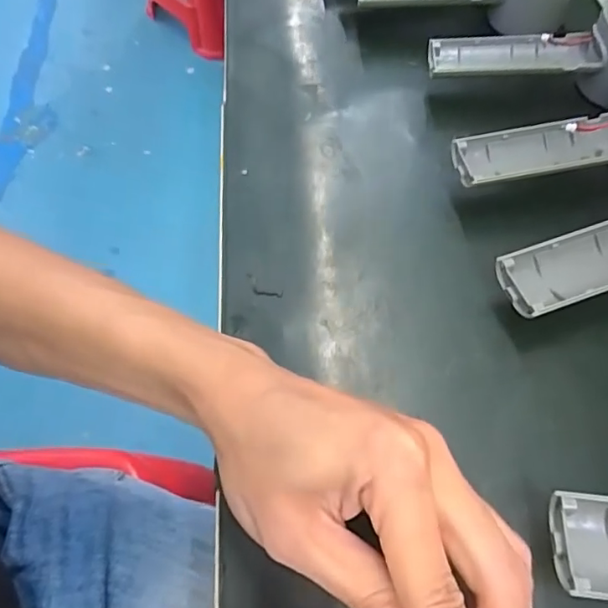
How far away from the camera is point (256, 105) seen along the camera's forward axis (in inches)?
14.87

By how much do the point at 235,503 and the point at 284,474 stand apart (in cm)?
2.9

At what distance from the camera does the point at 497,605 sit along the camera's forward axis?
174 millimetres

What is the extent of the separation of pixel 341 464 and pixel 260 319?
0.404 ft

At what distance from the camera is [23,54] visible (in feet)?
4.727

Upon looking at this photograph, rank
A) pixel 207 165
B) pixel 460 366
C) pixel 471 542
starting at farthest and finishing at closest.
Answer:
pixel 207 165
pixel 460 366
pixel 471 542

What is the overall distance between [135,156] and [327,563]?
125.3cm

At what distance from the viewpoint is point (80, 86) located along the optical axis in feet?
4.463

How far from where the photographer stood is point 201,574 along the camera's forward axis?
1.286 ft

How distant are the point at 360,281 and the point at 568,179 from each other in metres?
0.152

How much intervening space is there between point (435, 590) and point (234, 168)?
259 millimetres

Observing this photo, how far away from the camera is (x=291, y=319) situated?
0.293 meters

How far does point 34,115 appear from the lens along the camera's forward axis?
1.335m

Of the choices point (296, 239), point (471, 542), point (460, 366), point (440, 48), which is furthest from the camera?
point (440, 48)

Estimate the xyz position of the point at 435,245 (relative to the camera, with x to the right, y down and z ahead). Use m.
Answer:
(0.078, -0.036, 0.321)

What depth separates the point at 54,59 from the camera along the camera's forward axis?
141.3 cm

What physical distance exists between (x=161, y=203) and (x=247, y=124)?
40.23 inches

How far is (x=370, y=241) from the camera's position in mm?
323

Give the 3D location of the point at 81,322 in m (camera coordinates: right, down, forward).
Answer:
(-0.108, 0.008, 0.261)

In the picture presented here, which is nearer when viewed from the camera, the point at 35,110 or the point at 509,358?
the point at 509,358

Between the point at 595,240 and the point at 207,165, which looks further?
the point at 207,165

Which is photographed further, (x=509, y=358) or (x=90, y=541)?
(x=90, y=541)

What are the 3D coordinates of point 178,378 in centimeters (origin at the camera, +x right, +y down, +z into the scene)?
(-5.4, 3.1, 23.4)
